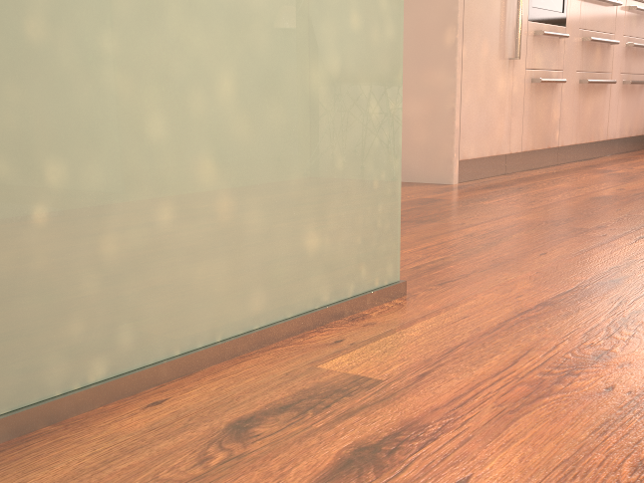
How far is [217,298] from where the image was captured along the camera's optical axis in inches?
46.8

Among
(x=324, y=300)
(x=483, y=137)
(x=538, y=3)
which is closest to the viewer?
(x=324, y=300)

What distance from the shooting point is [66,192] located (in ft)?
3.19

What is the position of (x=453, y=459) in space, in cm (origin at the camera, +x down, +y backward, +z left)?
(22, -86, -13)

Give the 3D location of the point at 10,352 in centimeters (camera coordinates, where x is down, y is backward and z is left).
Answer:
(12, -92, 33)

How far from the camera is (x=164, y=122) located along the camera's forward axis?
3.57 feet

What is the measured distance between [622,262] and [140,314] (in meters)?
1.20

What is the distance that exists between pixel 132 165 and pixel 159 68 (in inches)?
4.8

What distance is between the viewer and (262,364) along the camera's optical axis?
118 centimetres

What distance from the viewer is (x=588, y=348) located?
4.09ft

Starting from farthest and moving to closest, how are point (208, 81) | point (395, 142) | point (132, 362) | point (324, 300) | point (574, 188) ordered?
point (574, 188)
point (395, 142)
point (324, 300)
point (208, 81)
point (132, 362)

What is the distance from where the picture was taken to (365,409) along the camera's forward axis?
100 centimetres

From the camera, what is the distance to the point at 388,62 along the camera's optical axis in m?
1.49

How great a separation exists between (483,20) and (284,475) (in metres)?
3.15

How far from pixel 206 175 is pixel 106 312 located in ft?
0.77

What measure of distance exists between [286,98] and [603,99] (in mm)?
4100

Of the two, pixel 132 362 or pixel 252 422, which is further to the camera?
pixel 132 362

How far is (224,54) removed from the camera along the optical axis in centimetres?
117

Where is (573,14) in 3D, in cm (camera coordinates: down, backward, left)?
(-111, -450, -124)

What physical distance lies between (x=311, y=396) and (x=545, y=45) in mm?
3544

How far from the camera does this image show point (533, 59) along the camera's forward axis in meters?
4.15

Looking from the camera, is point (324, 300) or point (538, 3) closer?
point (324, 300)

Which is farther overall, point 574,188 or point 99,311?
point 574,188
